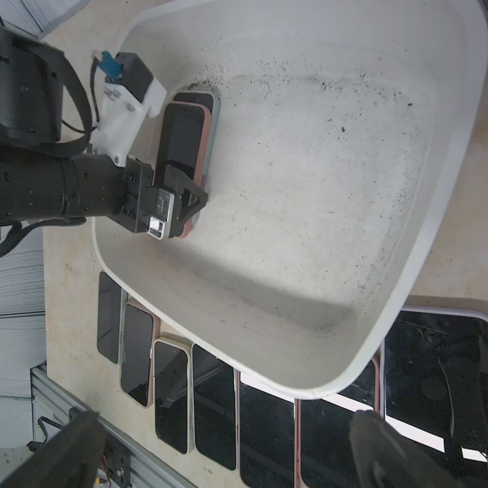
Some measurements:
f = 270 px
**Question:** Give me the in-plane correction for aiming the gripper at the white storage box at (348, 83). Give it in inches. Just the number. Count right and up as positive.
**Answer:** +4, +4

**Question:** How far left or right of the fingertips is the phone at (172, 353)? Give it in inches. Just the number. Positive means right.
**Answer:** -3

**Question:** Would the gripper still be short of the white storage box after advancing 4 inches in the direction it points? Answer yes or no.
**Answer:** yes

